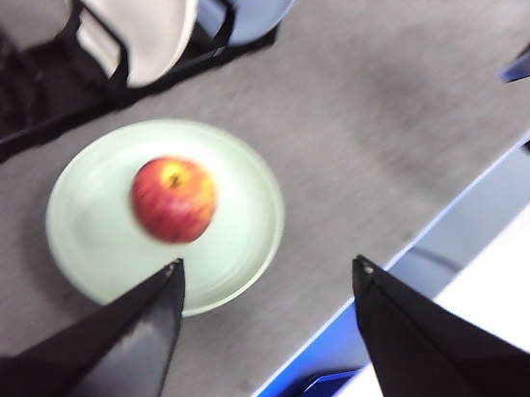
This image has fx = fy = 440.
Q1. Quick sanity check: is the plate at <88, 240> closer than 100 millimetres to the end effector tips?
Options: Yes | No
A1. No

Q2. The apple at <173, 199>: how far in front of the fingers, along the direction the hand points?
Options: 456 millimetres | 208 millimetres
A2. 208 millimetres

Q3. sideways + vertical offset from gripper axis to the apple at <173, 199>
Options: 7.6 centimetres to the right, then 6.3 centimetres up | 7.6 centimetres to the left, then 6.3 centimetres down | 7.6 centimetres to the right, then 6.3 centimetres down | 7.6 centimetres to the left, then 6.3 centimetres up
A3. 7.6 centimetres to the left, then 6.3 centimetres down

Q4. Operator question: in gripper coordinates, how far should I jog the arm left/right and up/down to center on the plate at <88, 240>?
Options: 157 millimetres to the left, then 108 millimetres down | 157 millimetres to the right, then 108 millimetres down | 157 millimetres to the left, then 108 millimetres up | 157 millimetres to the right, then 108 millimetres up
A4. 157 millimetres to the left, then 108 millimetres down

